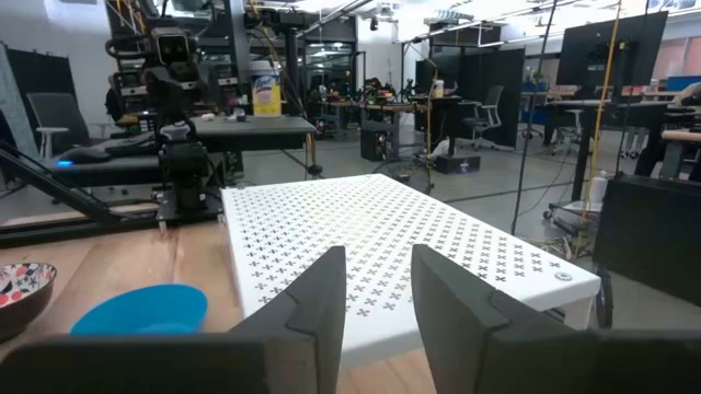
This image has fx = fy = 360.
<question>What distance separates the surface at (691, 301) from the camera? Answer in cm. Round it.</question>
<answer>178 cm.</answer>
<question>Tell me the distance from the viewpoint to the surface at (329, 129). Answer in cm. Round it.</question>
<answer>550 cm.</answer>
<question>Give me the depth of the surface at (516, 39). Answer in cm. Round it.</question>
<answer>454 cm.</answer>
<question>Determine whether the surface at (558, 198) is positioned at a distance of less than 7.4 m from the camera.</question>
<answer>Yep.</answer>
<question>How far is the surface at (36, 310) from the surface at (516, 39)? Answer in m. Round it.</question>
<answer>5.33 m.</answer>
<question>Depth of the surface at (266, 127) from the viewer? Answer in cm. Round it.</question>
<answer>107 cm.</answer>
